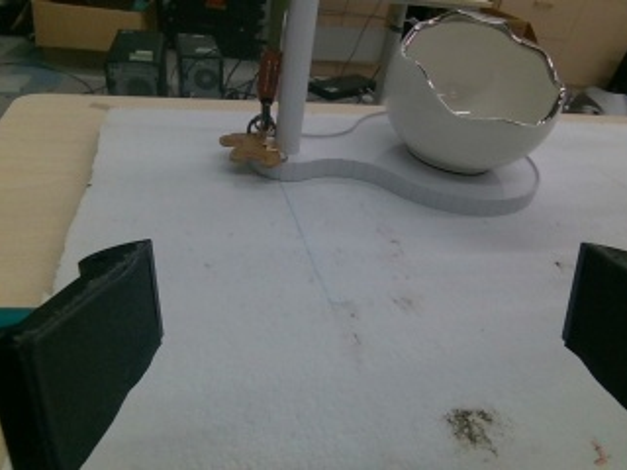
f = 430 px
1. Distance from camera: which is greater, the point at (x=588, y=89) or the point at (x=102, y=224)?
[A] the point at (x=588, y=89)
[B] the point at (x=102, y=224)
A
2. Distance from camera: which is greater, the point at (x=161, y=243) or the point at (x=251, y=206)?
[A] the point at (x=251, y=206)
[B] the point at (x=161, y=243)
A
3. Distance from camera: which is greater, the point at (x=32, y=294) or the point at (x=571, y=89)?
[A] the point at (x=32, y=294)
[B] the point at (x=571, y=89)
B
